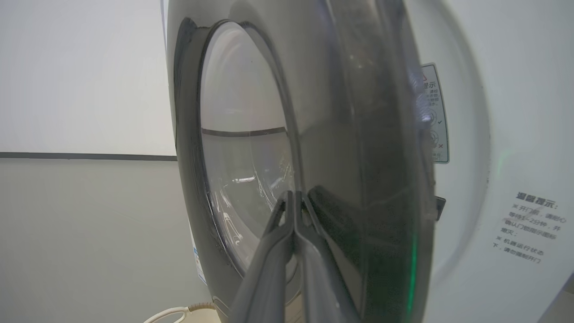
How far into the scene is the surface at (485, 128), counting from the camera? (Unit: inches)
5.1
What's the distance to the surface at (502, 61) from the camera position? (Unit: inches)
4.6
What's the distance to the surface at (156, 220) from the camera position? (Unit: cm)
86.8
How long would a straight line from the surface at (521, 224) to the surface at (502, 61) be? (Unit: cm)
9.6
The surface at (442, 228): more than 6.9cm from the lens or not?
yes
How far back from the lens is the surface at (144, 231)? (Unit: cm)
81.4
